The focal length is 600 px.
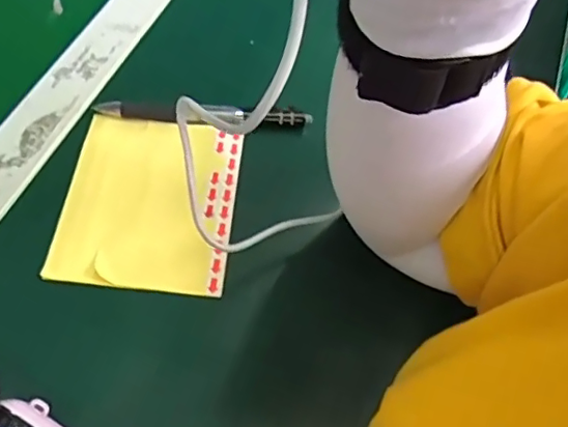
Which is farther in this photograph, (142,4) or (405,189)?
(142,4)

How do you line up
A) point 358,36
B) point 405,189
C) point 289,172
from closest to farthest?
point 358,36 < point 405,189 < point 289,172

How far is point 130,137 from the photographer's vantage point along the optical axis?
0.39 metres

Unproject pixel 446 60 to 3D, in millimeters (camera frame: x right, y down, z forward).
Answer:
(53, -50, 194)

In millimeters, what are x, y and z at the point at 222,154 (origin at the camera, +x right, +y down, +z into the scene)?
(-40, -38, 385)

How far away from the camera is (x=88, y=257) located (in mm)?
339

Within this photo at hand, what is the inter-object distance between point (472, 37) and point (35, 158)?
287 millimetres

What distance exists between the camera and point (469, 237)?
0.917 feet

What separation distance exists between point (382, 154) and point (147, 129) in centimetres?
18.0

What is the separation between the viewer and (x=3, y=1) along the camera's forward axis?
66.6 cm

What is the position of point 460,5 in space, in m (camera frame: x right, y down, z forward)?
(0.051, -0.060, 0.173)

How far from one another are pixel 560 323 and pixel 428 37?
113mm

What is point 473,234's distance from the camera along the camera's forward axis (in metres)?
0.28

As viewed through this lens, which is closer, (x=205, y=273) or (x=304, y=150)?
(x=205, y=273)

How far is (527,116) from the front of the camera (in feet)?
0.89

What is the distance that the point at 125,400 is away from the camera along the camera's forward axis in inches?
23.08

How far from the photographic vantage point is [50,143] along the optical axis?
38.2cm

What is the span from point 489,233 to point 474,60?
9.9 centimetres

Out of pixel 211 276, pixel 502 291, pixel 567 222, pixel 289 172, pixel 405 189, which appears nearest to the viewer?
pixel 567 222

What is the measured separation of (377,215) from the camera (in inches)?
12.00

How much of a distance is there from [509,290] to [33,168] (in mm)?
285

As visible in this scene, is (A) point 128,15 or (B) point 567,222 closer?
(B) point 567,222

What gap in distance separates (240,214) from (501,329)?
0.21 meters
